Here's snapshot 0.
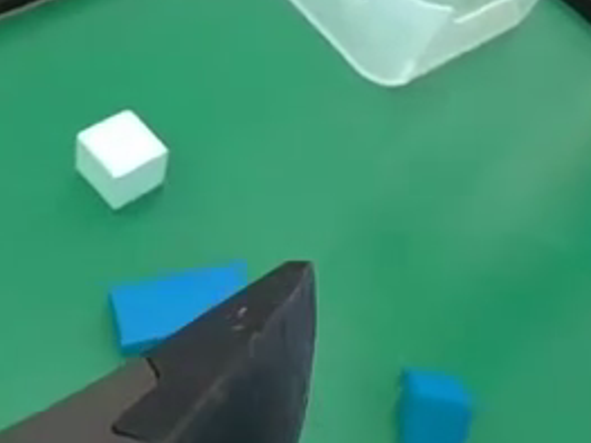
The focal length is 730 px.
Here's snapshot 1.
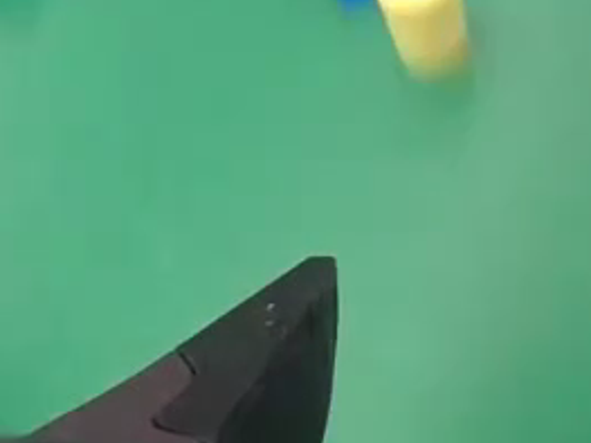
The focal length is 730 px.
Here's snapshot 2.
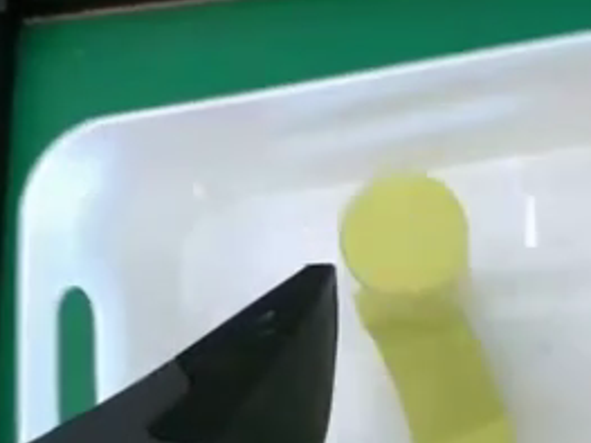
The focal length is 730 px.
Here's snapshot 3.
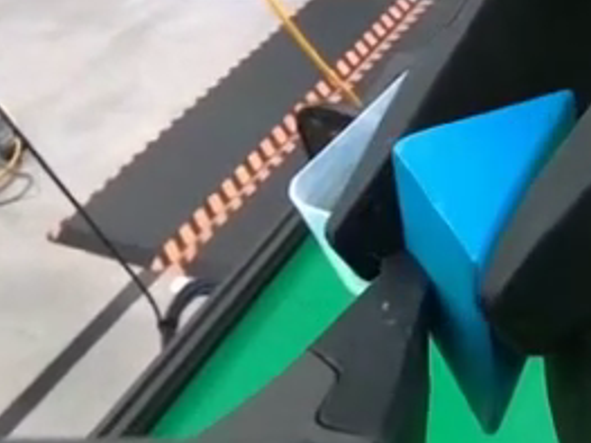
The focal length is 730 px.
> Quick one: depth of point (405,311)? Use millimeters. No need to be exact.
85 millimeters from the camera.
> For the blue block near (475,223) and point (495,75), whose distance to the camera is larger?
Point (495,75).
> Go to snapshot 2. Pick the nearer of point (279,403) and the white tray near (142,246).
The closer one is point (279,403).
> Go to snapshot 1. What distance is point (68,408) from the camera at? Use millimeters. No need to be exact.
I'd say 295 millimeters.
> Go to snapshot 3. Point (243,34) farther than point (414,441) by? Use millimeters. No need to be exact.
Close to 2910 millimeters.
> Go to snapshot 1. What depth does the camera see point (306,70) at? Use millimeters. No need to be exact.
Estimated at 295 millimeters.
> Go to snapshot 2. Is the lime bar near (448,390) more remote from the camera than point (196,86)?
No
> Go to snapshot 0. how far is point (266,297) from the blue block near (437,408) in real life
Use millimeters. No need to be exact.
roughly 275 millimeters
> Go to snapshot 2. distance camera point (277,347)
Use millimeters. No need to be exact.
I'd say 77 millimeters.
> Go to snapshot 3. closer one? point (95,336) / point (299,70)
point (95,336)
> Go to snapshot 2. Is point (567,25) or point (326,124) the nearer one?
Closer: point (326,124)
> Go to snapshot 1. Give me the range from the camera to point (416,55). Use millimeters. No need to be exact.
Maybe 262 millimeters.
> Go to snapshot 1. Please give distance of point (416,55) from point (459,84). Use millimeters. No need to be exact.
I get 24 millimeters.
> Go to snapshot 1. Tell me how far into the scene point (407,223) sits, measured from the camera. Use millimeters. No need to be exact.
269 millimeters.
